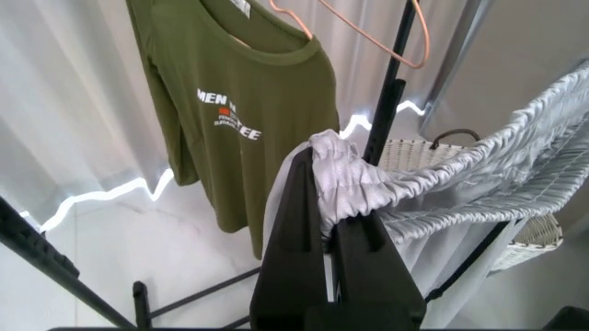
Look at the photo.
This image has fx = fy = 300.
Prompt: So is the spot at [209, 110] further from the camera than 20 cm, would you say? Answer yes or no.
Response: Yes

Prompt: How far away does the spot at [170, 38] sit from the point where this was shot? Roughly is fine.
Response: Estimated at 44 cm.

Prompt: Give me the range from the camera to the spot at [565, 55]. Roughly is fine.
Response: I'd say 109 cm.

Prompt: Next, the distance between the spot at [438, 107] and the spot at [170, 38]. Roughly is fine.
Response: My estimate is 152 cm.

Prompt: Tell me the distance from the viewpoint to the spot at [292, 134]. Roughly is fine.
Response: The camera is 46 cm from the spot at [292, 134].

